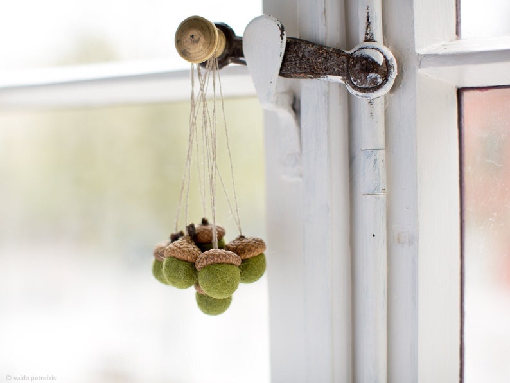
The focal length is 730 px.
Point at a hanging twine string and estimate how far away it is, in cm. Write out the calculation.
Position in the image: (206, 148)
Edge pixels: (207, 62), (212, 247)
Size in pixels = sqrt((212 - 207)^2 + (247 - 62)^2) = 185 px
Physical size ≈ 10.1 cm
Depth = focal length * physical size / size in pixels = 730 * 10.1 / 185 = 39.9 cm
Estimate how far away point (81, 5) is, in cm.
49.7
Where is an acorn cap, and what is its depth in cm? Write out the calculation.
Position in the image: (217, 258)
Edge pixels: (196, 259), (239, 257)
Size in pixels = sqrt((239 - 196)^2 + (259 - 257)^2) = 43 px
Physical size ≈ 2.1 cm
Depth = focal length * physical size / size in pixels = 730 * 2.1 / 43 = 35.7 cm
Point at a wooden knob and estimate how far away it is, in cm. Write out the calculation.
Position in the image: (198, 40)
Edge pixels: (175, 34), (225, 45)
Size in pixels = sqrt((225 - 175)^2 + (45 - 34)^2) = 51 px
Physical size ≈ 2.4 cm
Depth = focal length * physical size / size in pixels = 730 * 2.4 / 51 = 34.4 cm
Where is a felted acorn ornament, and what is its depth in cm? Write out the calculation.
Position in the image: (181, 263)
Edge pixels: (178, 288), (184, 236)
Size in pixels = sqrt((184 - 178)^2 + (288 - 236)^2) = 52 px
Physical size ≈ 2.6 cm
Depth = focal length * physical size / size in pixels = 730 * 2.6 / 52 = 36.5 cm
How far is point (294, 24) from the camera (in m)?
0.387
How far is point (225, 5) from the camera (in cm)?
45.0
